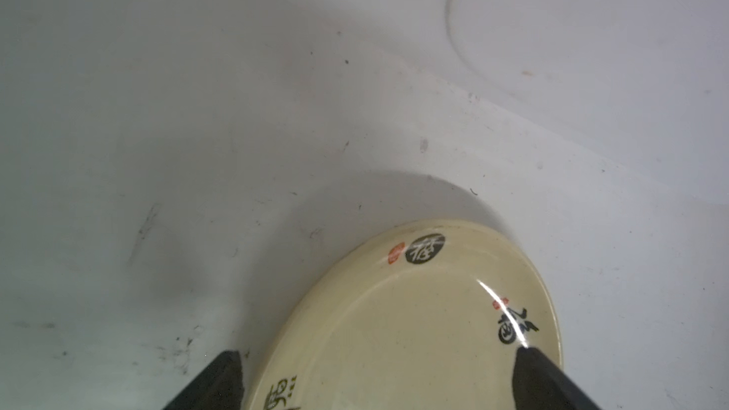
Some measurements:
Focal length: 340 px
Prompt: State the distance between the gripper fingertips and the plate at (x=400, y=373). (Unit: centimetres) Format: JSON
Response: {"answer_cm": 5.4}

